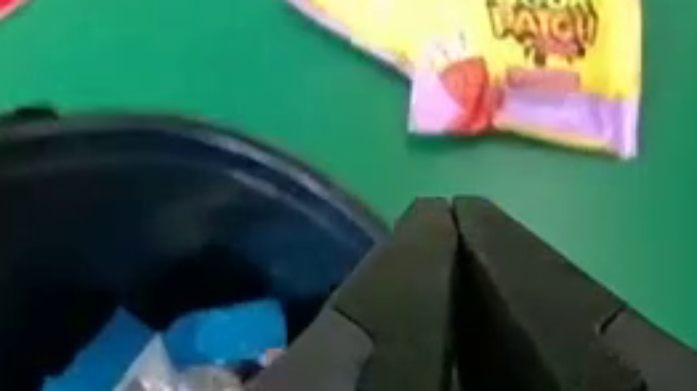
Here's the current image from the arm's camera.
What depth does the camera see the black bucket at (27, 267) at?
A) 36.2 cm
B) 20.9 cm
B
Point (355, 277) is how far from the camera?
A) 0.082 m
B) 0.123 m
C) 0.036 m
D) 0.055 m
A
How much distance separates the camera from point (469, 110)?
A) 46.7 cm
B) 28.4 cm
B
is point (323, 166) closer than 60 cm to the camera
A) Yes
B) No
A
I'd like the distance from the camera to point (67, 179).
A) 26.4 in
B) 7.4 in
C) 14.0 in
B
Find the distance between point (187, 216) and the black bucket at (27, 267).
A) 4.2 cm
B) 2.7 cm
A
